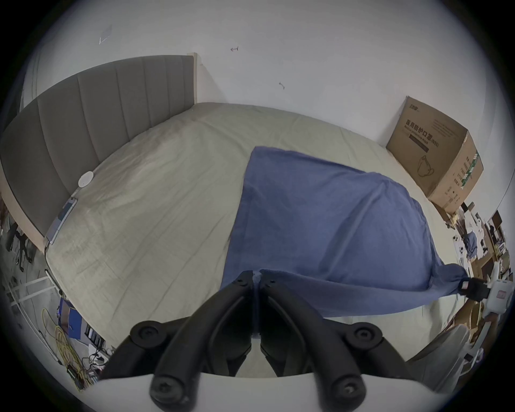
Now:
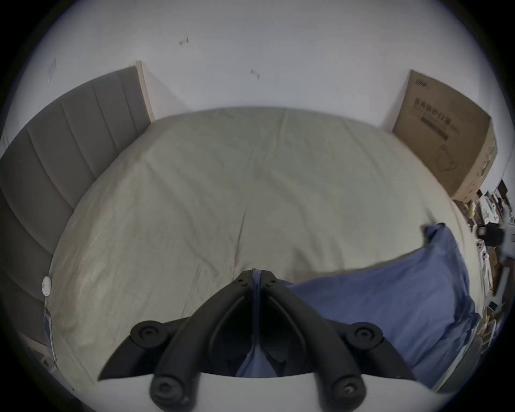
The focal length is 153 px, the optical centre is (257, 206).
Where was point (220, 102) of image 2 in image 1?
[252, 101]
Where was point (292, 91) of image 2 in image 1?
[306, 102]
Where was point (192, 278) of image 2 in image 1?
[239, 164]
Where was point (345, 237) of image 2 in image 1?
[320, 169]
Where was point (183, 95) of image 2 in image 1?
[225, 89]
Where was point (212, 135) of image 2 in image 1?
[248, 119]
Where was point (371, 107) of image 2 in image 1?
[368, 124]
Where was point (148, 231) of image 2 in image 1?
[211, 148]
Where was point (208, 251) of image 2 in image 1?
[248, 157]
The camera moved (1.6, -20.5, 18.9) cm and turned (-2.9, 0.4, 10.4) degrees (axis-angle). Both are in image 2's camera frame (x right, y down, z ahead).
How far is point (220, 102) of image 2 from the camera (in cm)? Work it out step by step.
In image 1: (252, 101)
Lens distortion: too large to triangulate
Estimated depth ≈ 65.2 cm
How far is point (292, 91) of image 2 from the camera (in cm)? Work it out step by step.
In image 1: (306, 102)
Lens distortion: too large to triangulate
Estimated depth ≈ 60.4 cm
